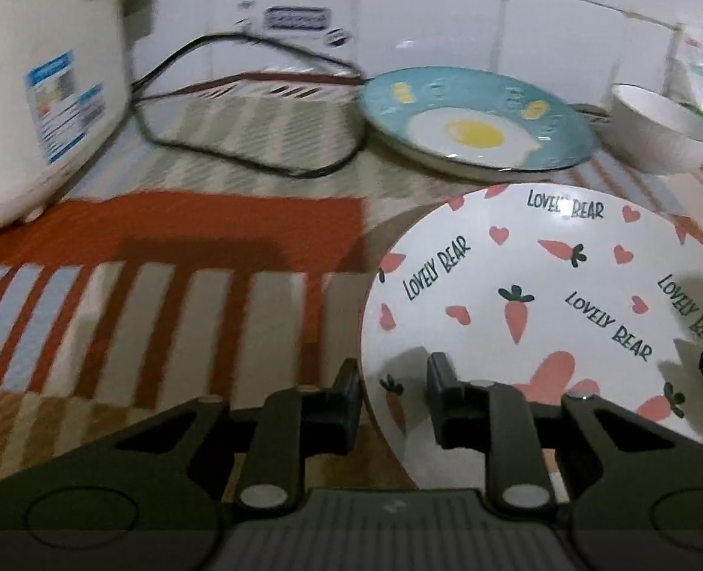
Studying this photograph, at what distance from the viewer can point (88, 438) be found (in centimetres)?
16.3

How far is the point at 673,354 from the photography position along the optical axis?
171mm

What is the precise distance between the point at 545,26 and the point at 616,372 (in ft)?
1.259

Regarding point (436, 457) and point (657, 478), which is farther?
point (436, 457)

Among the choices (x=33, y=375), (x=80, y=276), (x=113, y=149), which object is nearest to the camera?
(x=33, y=375)

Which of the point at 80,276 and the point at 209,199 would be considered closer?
the point at 80,276

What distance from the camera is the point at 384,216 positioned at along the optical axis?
0.278 m

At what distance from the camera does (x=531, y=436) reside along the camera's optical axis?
0.078 metres

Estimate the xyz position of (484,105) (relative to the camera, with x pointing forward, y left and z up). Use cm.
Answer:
(39.2, -12.6, 17.3)

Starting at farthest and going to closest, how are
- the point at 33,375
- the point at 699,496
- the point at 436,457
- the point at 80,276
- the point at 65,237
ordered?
the point at 65,237
the point at 80,276
the point at 33,375
the point at 436,457
the point at 699,496

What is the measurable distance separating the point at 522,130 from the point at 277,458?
0.375 m

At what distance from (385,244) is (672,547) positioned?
0.229 m

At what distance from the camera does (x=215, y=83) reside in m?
0.417

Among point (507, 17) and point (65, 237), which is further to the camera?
point (507, 17)

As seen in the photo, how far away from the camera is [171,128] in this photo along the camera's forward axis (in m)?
0.354

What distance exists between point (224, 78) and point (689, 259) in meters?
0.440

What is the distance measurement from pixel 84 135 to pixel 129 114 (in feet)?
0.402

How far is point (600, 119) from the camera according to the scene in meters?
0.419

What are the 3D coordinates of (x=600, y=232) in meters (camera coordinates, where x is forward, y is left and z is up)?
(0.213, -0.133, 0.027)

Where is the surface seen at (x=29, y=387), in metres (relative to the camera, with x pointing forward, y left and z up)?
(0.177, 0.163, -0.053)

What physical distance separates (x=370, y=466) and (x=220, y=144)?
0.267 metres

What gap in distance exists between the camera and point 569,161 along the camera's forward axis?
292mm

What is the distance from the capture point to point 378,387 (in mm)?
148
